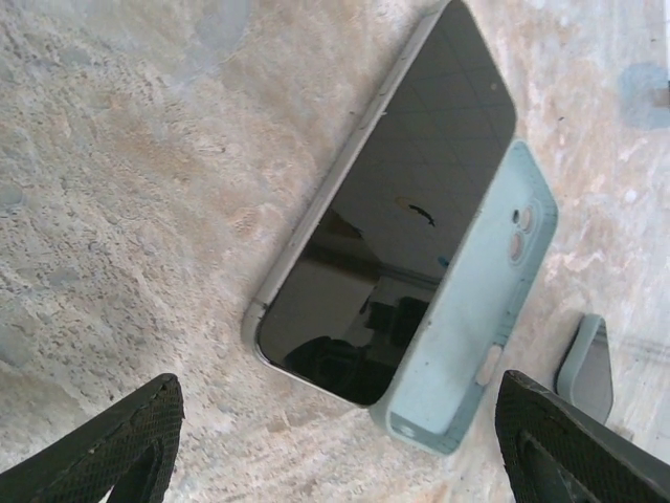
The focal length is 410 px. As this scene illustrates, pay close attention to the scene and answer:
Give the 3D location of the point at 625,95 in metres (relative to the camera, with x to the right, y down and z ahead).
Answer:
(0.226, -0.122, 0.314)

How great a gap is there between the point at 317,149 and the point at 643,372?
0.601m

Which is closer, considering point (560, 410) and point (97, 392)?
point (560, 410)

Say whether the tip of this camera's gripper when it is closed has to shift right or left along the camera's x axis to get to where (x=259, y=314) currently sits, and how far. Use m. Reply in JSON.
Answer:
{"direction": "left", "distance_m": 0.023}

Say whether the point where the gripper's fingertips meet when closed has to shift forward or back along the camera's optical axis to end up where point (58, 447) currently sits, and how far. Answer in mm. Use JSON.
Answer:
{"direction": "back", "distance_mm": 33}

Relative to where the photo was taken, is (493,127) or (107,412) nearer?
(107,412)

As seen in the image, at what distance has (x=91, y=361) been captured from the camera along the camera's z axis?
3.79 inches

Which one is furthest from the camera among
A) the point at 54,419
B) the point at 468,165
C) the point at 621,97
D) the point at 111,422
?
the point at 621,97

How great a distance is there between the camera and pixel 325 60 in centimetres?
12.6

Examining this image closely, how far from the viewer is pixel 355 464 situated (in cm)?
16.8

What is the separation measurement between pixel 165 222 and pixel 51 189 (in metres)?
0.025

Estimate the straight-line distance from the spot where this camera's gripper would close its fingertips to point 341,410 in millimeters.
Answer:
67

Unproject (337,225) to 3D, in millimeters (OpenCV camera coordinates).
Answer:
(1, -9, 128)

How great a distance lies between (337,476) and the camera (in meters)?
0.162

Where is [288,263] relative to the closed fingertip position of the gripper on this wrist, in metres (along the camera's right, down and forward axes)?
(-0.015, -0.030, 0.025)

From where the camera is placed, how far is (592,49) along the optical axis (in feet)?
0.848

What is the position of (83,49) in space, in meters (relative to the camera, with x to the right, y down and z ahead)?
(-0.053, -0.043, 0.086)

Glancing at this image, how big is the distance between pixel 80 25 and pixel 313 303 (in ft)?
0.293

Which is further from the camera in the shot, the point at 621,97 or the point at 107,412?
the point at 621,97

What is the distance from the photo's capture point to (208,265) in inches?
4.40

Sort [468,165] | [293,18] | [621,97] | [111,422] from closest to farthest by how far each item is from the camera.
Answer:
[111,422] → [293,18] → [468,165] → [621,97]

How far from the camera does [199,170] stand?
106 mm

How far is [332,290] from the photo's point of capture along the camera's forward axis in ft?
0.432

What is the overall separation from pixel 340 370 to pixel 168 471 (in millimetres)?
66

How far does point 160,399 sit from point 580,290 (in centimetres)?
32.3

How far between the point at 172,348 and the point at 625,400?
1.865ft

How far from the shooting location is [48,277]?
88 millimetres
